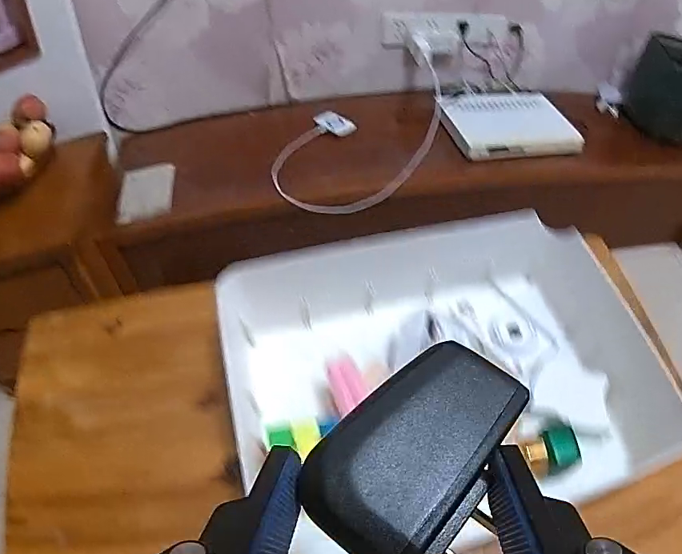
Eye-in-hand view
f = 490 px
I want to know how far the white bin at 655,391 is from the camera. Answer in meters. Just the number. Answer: 0.313
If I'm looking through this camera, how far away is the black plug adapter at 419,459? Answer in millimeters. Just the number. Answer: 101
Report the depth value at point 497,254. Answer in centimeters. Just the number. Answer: 43.4
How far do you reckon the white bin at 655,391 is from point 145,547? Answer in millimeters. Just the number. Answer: 411
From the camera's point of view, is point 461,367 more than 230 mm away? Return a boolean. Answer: false
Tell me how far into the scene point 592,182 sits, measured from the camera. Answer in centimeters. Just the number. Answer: 109.1
